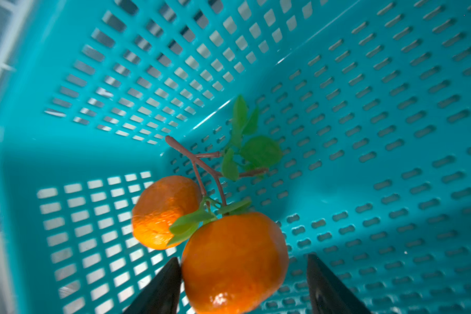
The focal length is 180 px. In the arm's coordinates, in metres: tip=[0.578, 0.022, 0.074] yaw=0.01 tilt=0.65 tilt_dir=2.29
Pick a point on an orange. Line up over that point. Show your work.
Orange: at (235, 258)
Going straight down, the gripper lands at: (239, 263)
Offset right in the image: about 0.005 m, ignoring height (the point only appears left of the landing spot because of the viewpoint)
Offset up in the image: about 0.010 m
Image right, in the arm's axes = (cos(yaw), sin(yaw)) = (cos(0.01), sin(0.01)) = (1.000, 0.010)
Image up, in the arm's axes = (-sin(yaw), cos(yaw)) = (-0.010, 1.000)
Move = offset right * image right + offset up * image up = 0.005 * (1.000, 0.010) + 0.010 * (-0.010, 1.000) = (0.005, 0.010) m
Target = tip + move = (0.578, 0.022) + (0.005, 0.010) = (0.583, 0.032) m
Distance to move = sqrt(0.005^2 + 0.010^2) = 0.011 m
Lined up already (within 0.02 m)? 0.011 < 0.02, so yes
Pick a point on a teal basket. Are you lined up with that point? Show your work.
Teal basket: at (363, 77)
Going straight down, the gripper lands at: (239, 263)
Offset right in the image: about 0.064 m
Offset up in the image: about 0.104 m
Image right, in the arm's axes = (cos(yaw), sin(yaw)) = (cos(0.01), sin(0.01)) = (1.000, 0.010)
Image up, in the arm's axes = (-sin(yaw), cos(yaw)) = (-0.010, 1.000)
Move = offset right * image right + offset up * image up = 0.064 * (1.000, 0.010) + 0.104 * (-0.010, 1.000) = (0.063, 0.105) m
Target = tip + move = (0.578, 0.022) + (0.063, 0.105) = (0.641, 0.127) m
Distance to move = sqrt(0.063^2 + 0.105^2) = 0.122 m
Lined up (within 0.02 m)? 0.122 >= 0.02, so no
